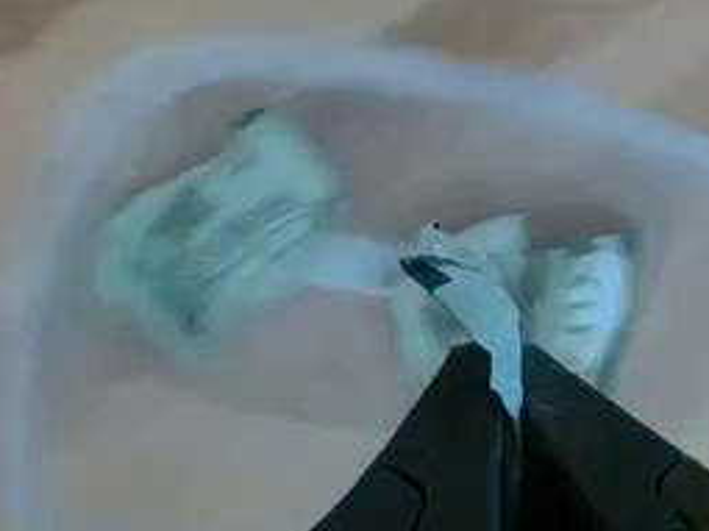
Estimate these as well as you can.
depth of the tub located at column 65, row 401: 18 cm
depth reading for the thin white strip located at column 496, row 335: 11 cm
Euclidean the tub located at column 65, row 401–pixel column 671, row 385: 13 cm
pixel column 348, row 454 distance to camera: 19 cm
